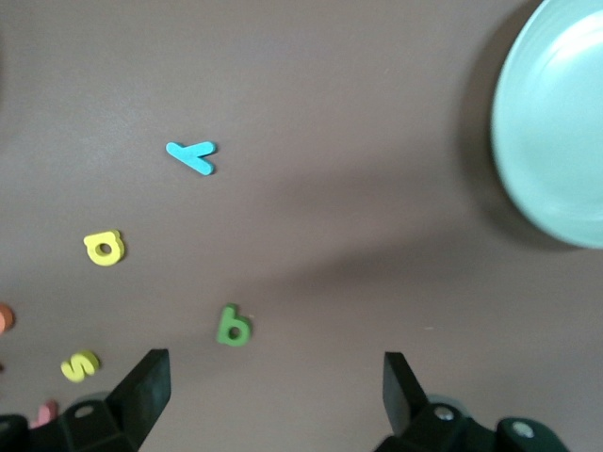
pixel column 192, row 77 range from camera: 254 mm
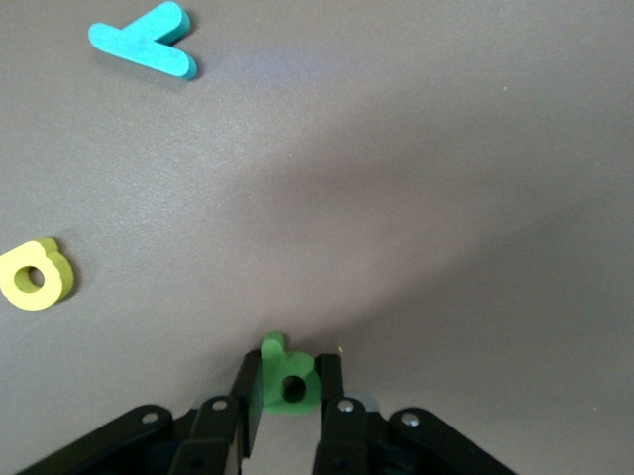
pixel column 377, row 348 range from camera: 155 mm
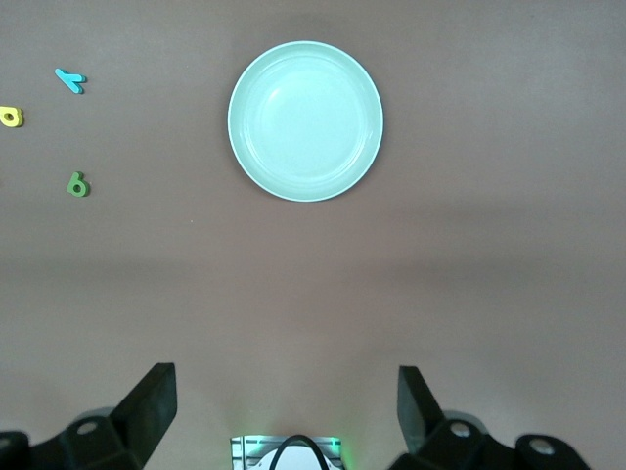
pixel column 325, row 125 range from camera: 504 mm
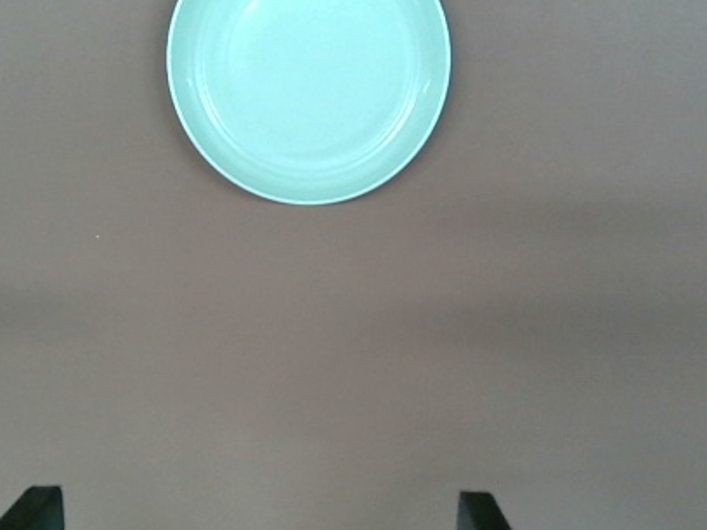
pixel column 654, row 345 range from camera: 586 mm
